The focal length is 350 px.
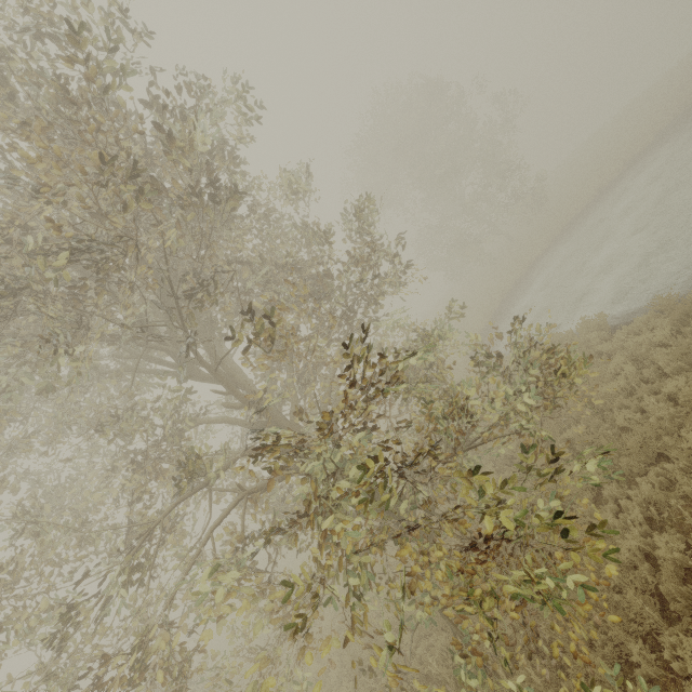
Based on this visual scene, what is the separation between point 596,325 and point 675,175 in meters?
11.2

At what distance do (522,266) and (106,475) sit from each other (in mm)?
26429

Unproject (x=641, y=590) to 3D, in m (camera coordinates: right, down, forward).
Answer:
(4.87, 4.03, 5.70)

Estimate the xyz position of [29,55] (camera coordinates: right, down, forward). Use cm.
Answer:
(-429, -394, 470)

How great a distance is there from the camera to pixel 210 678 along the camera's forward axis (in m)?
6.45

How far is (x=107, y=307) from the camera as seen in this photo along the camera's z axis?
5223 millimetres

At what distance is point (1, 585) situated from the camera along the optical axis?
4.99 m

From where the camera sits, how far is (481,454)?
1240cm

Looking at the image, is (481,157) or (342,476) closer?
(342,476)

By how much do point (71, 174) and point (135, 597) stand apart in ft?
24.2

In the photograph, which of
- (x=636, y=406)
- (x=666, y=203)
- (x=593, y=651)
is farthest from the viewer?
(x=666, y=203)

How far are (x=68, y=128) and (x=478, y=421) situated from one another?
6694 millimetres

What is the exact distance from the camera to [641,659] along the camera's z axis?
17.0ft

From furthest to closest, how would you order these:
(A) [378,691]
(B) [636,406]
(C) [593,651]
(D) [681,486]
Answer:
(B) [636,406] → (D) [681,486] → (C) [593,651] → (A) [378,691]

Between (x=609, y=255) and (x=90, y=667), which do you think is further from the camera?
(x=609, y=255)

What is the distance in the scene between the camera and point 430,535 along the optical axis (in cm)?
783

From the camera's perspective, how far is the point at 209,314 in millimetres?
8328

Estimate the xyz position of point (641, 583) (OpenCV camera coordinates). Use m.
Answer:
(5.09, 4.09, 5.96)

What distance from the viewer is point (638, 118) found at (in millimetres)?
27156

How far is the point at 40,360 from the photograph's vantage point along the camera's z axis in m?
4.88

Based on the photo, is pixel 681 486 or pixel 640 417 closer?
pixel 681 486

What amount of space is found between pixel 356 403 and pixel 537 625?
3266mm
